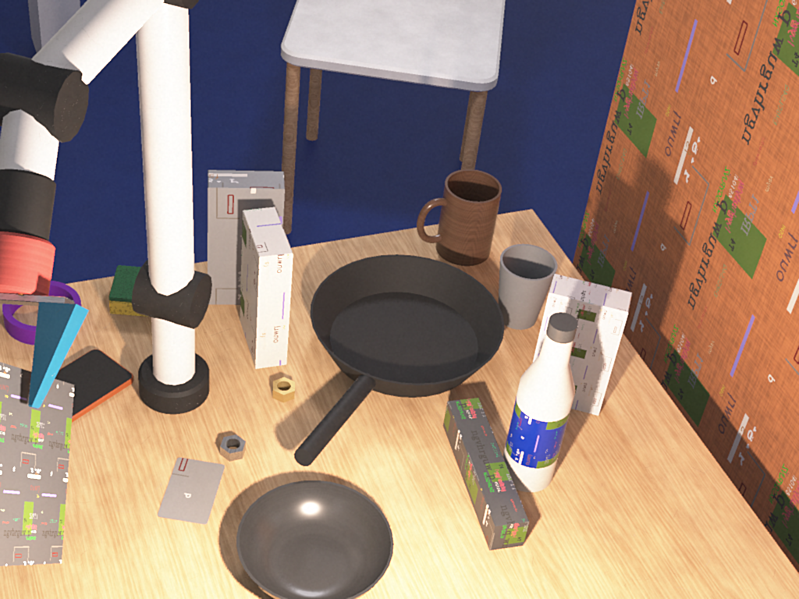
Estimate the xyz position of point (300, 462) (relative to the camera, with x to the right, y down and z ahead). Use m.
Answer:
(-0.106, 0.174, 1.362)

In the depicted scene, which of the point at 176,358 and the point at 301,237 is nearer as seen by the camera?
the point at 176,358

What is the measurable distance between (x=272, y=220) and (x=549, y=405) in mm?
390

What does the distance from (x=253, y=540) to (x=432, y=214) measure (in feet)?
5.597

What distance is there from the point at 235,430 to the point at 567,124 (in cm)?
203.6

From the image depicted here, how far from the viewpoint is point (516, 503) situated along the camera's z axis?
136.9 cm

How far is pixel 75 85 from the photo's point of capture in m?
1.081

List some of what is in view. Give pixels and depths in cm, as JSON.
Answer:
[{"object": "cup", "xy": [520, 291], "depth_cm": 159.3}, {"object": "card", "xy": [191, 490], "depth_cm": 139.1}]

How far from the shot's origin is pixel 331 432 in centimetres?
139.3

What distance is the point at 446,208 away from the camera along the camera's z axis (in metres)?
1.692

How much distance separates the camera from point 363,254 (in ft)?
5.672

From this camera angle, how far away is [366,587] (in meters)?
1.289

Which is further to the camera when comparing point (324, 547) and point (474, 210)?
point (474, 210)

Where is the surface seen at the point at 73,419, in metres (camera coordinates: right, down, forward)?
(-0.367, 0.135, 1.446)

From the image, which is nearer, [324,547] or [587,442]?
[324,547]

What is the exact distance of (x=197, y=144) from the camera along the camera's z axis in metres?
3.075

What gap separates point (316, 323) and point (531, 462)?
326mm

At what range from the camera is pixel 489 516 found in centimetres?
135.8
